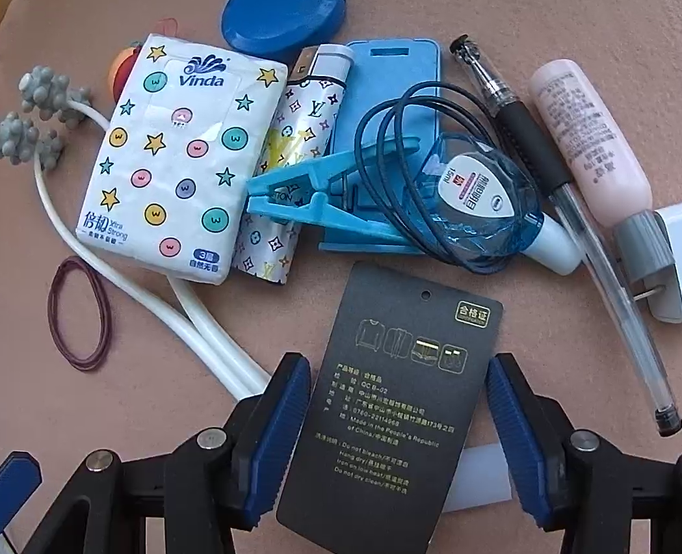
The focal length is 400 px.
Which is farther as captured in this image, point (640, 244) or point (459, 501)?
point (459, 501)

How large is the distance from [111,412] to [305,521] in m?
0.105

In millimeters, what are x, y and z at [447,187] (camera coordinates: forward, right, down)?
(101, 28, -24)

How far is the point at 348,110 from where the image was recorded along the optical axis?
0.123 m

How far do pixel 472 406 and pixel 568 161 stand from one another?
7.7 cm

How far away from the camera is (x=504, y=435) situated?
9.2cm

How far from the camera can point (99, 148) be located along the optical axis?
16.0 cm

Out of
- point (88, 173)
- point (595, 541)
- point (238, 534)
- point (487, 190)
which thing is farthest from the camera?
point (88, 173)

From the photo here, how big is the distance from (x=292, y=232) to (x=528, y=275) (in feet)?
0.246

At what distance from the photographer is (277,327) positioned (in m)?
0.135

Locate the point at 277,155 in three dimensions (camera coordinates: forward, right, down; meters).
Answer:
(0.123, -0.021, -0.038)

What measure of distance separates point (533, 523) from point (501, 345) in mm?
71

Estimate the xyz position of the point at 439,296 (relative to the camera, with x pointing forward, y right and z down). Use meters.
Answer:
(0.116, 0.029, 0.006)

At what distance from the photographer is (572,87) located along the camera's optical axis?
0.094 m

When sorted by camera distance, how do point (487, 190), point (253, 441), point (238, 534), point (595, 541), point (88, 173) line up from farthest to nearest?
point (88, 173) > point (238, 534) > point (487, 190) > point (253, 441) > point (595, 541)

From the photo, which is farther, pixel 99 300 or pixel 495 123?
pixel 99 300

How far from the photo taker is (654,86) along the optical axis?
10.2 cm

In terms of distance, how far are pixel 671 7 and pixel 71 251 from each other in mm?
299

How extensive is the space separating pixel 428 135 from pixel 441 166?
1.8 centimetres

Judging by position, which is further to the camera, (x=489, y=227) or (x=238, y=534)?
(x=238, y=534)

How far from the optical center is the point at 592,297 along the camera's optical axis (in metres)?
0.110

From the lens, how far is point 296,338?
0.133 meters

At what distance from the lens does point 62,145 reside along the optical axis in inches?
6.56
